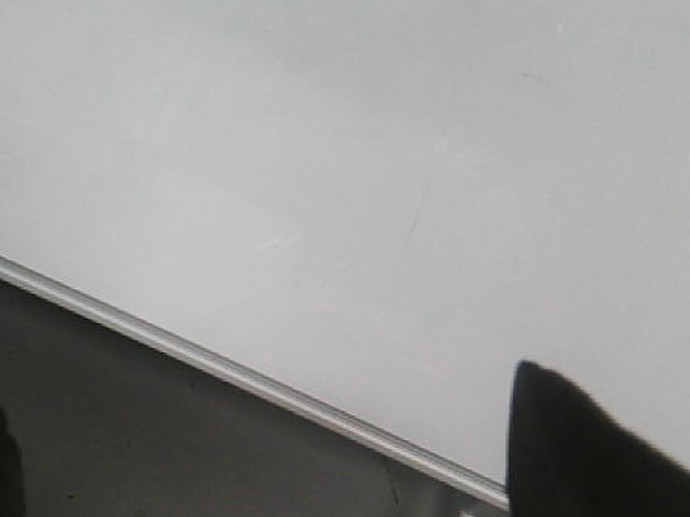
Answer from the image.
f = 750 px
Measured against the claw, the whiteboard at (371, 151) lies right.
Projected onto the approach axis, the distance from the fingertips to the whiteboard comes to 30 cm.
